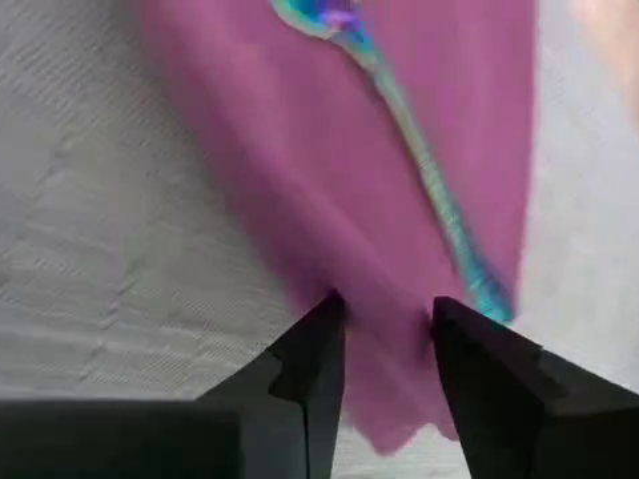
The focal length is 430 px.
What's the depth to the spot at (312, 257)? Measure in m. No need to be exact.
Its depth is about 0.12 m.
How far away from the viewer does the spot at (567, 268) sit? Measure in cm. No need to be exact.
21 cm, roughly.
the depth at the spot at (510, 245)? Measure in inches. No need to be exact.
7 in or so.
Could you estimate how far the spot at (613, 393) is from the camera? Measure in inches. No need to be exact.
2 in or so.
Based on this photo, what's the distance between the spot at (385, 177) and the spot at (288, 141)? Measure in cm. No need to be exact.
The distance is about 3 cm.
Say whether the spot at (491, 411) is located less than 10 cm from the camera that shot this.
Yes.
